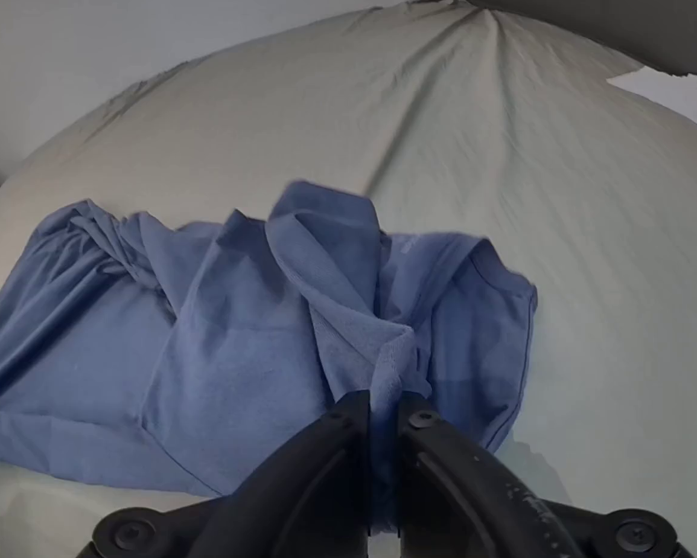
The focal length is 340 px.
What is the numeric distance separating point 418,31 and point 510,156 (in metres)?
0.560

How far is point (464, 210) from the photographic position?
10.06 inches

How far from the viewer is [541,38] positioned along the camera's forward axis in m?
0.500

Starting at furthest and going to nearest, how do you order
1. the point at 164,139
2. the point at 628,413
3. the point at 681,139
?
1. the point at 164,139
2. the point at 681,139
3. the point at 628,413

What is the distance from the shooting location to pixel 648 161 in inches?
9.35

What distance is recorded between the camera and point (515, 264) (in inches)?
8.41

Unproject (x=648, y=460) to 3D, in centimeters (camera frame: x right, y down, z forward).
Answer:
(15.2, 10.3, 11.7)

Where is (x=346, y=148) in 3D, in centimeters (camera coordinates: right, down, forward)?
(-0.5, -13.9, 34.9)

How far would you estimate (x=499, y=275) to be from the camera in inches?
6.74

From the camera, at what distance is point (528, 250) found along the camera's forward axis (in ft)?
0.712

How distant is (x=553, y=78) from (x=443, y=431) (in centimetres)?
51.7

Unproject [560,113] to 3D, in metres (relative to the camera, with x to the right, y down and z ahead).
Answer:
(0.244, -0.190, 0.314)

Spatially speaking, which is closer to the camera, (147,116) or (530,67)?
(530,67)

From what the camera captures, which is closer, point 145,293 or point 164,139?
point 145,293

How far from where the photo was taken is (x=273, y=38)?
2.947 feet

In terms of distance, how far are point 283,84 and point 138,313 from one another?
0.475 meters

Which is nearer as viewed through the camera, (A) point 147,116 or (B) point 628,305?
(B) point 628,305

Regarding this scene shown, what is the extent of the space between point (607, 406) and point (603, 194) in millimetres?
184

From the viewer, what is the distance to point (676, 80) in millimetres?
306

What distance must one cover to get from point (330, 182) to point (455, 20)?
27.19 inches

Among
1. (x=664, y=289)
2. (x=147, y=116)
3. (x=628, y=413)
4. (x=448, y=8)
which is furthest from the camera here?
(x=448, y=8)

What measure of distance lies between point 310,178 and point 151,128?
494 mm

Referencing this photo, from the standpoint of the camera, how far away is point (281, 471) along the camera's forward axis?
0.069 meters
